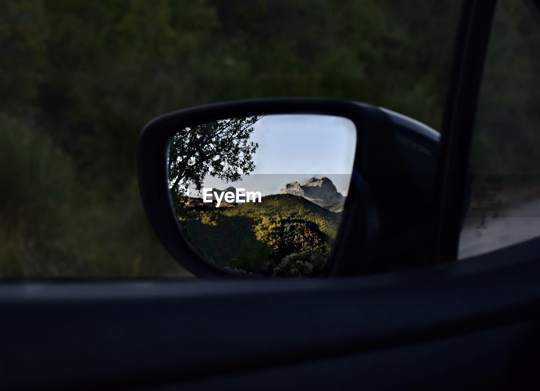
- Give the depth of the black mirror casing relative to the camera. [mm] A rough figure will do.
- About 656 millimetres.
